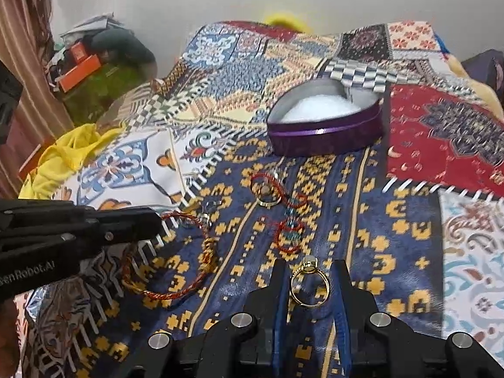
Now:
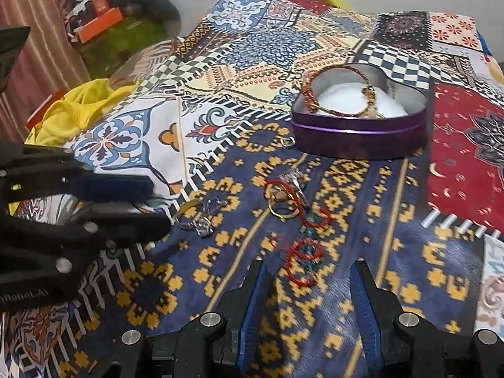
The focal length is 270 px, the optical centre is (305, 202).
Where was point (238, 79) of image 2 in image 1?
[219, 107]
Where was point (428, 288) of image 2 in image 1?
[395, 236]
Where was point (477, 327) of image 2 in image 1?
[446, 261]
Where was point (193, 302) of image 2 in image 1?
[199, 278]
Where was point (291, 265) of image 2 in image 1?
[279, 239]
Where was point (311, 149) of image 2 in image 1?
[287, 153]
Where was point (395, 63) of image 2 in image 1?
[354, 74]
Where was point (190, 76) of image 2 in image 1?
[176, 110]
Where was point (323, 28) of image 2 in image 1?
[289, 54]
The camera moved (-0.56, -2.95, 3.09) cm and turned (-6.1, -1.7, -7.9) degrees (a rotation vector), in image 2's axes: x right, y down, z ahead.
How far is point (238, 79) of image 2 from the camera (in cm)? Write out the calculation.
In image 1: (219, 107)
Lens distortion: too large to triangulate
Depth by eye ≈ 26.0 cm
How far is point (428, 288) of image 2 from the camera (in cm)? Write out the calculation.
In image 1: (395, 236)
Lens distortion: too large to triangulate
Depth by eye ≈ 11.2 cm
